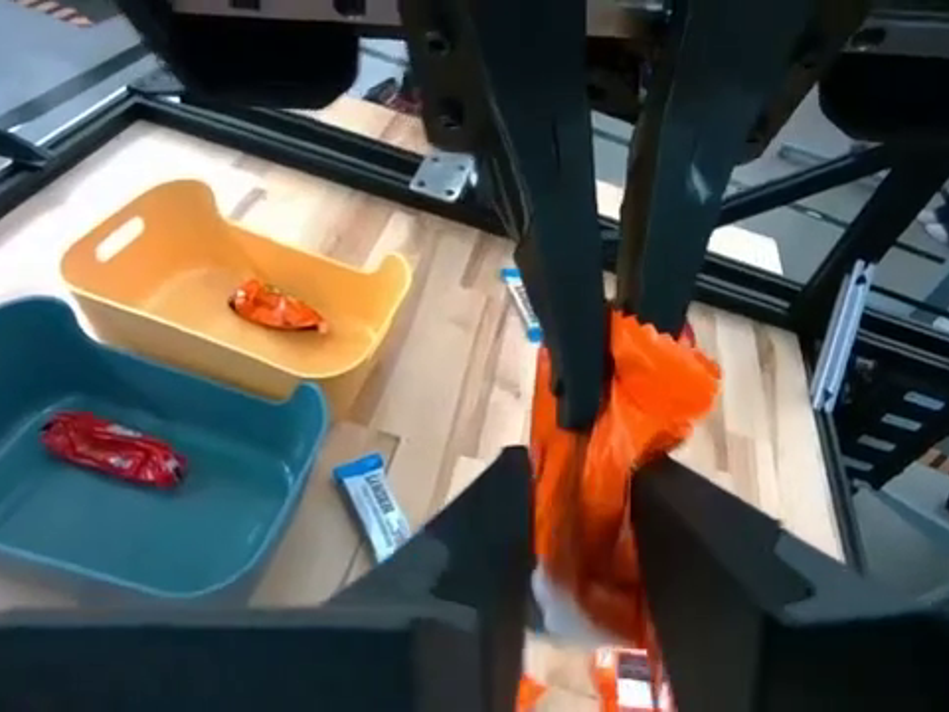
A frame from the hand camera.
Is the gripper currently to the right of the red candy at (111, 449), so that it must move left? yes
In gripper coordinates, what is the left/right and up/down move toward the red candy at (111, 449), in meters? left 0.263 m and down 0.127 m
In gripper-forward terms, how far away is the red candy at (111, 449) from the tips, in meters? approx. 0.248 m
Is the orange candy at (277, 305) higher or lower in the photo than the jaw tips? higher
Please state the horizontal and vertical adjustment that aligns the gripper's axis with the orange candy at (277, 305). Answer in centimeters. left 20.3 cm and down 7.2 cm
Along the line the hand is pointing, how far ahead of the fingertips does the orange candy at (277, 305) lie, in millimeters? approx. 381 mm
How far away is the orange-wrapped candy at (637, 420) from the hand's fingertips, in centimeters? approx. 1.6 cm
